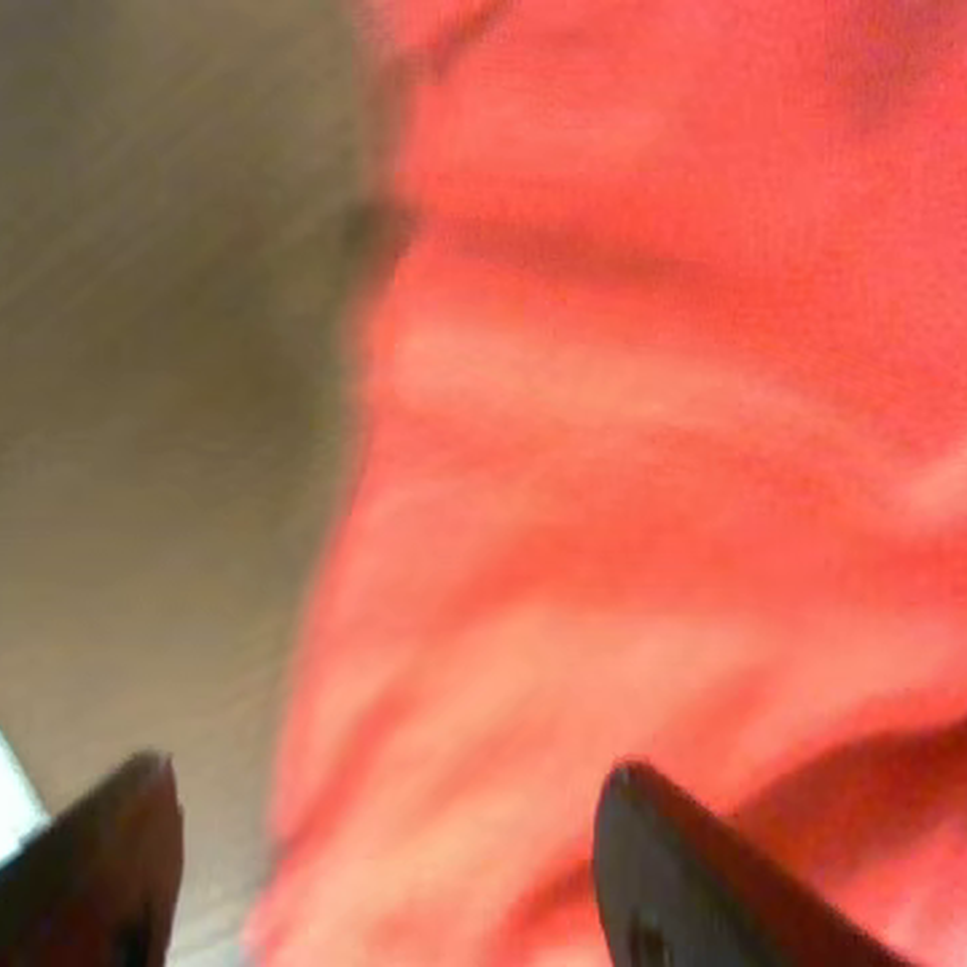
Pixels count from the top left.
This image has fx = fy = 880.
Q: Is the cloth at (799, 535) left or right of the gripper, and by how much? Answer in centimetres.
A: right by 7.7 centimetres
